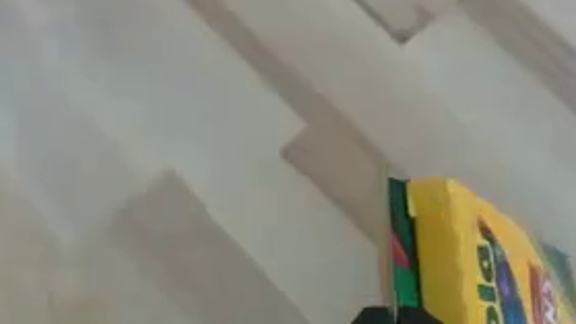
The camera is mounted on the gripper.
A string stretched from the spot at 157,36 to the spot at 180,285 would measure 9.4 cm.
Of the two, the spot at 157,36 and the spot at 521,250, the one nearest the camera is the spot at 521,250.
The spot at 155,25 and the spot at 366,279 differ in depth, and the closer of them is the spot at 366,279.
The photo places the spot at 180,285 at a depth of 22.2 cm.
